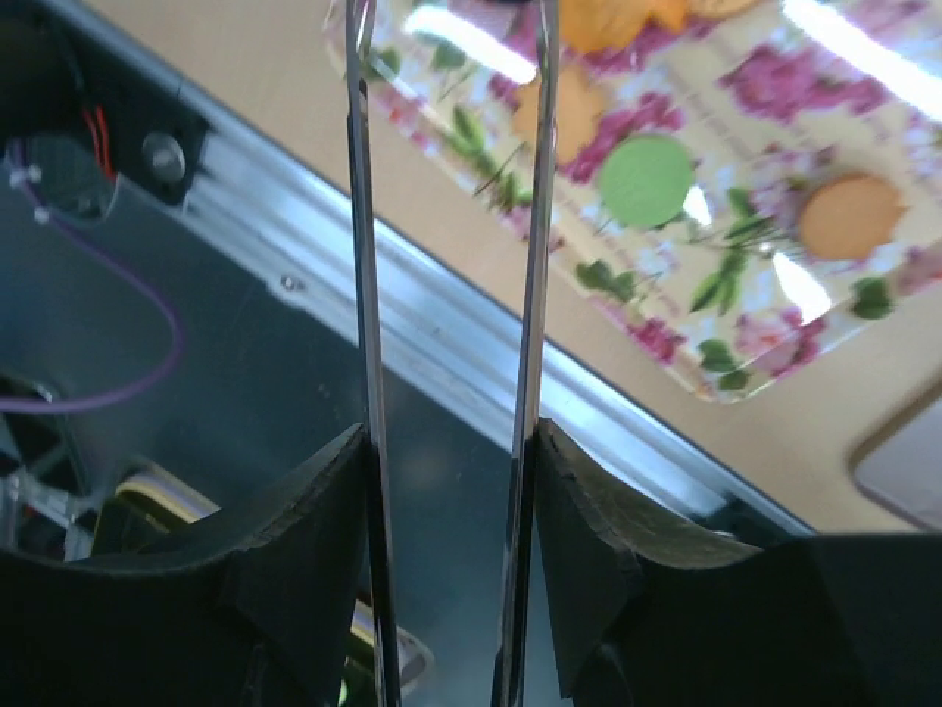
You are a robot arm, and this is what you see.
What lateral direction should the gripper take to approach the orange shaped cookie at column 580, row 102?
right
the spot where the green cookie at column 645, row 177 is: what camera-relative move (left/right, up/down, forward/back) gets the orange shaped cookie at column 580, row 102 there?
right: 3.3 cm, down: 2.9 cm and forward: 1.5 cm
